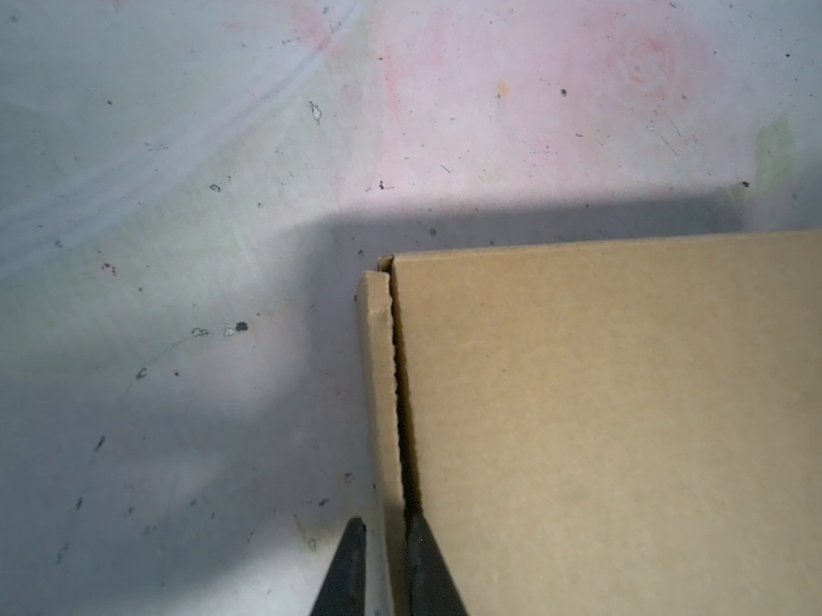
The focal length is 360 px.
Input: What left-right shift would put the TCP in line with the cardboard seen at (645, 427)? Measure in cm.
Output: Right: 8.6 cm
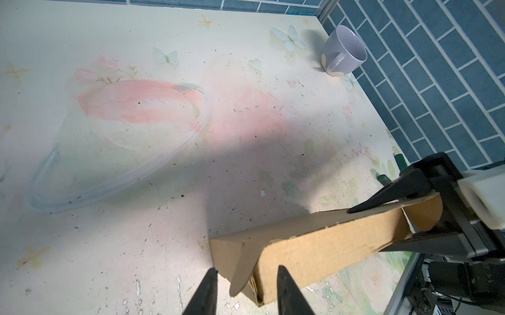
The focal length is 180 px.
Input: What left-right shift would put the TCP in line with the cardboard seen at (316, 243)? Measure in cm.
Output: Right: 6.0 cm
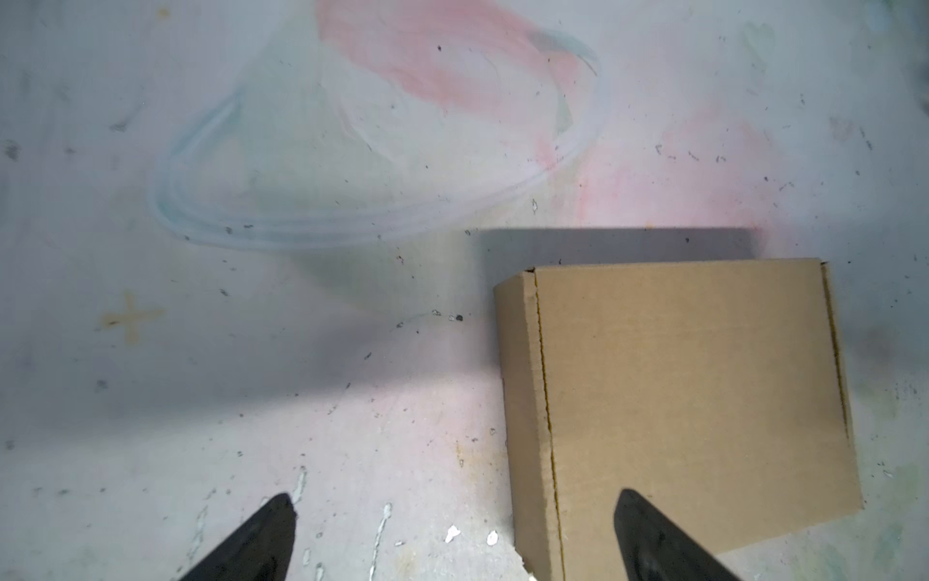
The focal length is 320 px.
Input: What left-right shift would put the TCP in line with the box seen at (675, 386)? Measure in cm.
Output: Right: 11.7 cm
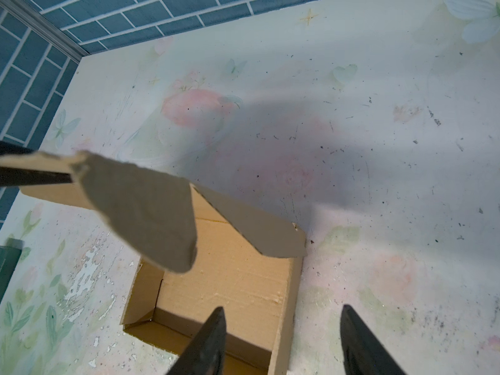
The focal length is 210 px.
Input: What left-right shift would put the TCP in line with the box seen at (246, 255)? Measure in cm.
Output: Left: 4.0 cm
